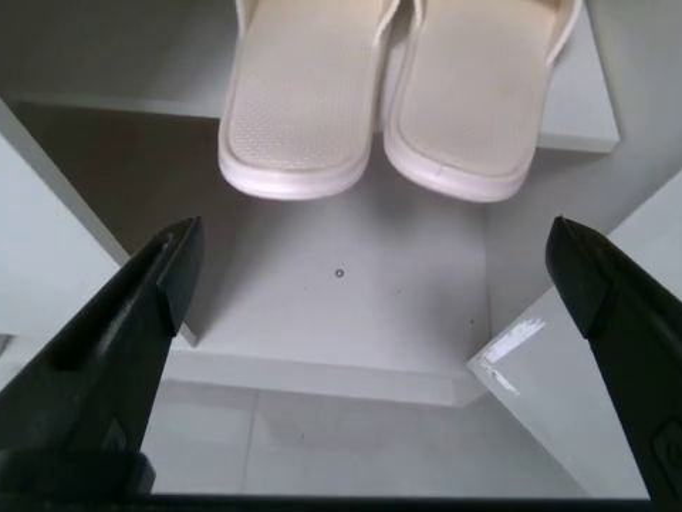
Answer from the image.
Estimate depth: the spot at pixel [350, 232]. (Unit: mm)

approx. 387mm

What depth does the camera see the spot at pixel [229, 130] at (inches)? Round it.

approx. 7in

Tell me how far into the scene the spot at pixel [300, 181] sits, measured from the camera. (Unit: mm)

approx. 178mm

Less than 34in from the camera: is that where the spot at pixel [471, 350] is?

yep

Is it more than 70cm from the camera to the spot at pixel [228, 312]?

nope

